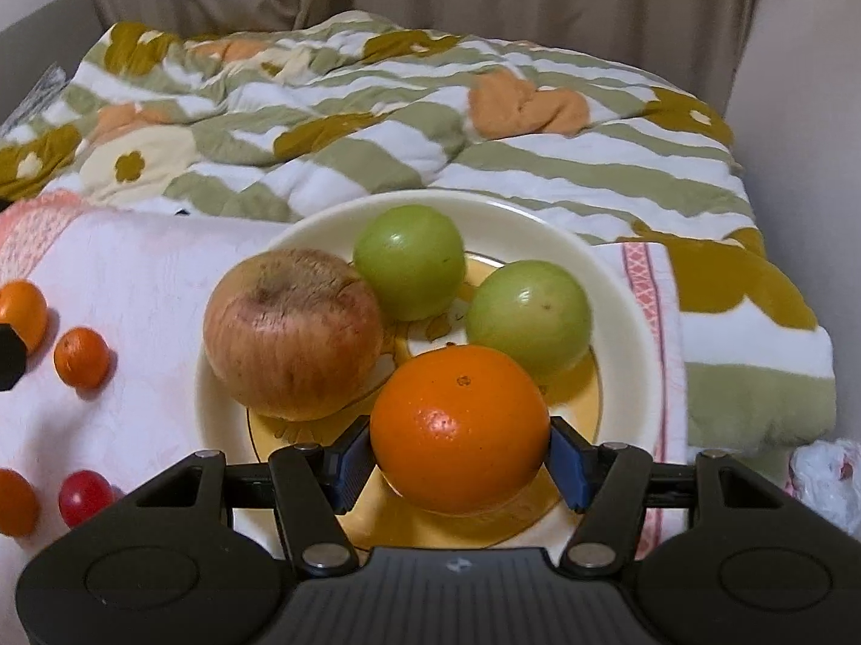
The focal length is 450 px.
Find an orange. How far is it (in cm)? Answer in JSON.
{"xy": [460, 427], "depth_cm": 11.3}
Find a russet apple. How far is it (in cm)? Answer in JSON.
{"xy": [294, 333], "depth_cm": 14.2}
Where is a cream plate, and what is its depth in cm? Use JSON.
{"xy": [627, 303], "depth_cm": 19.4}
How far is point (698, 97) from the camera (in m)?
1.03
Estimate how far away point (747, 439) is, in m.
0.33
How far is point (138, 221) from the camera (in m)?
0.28
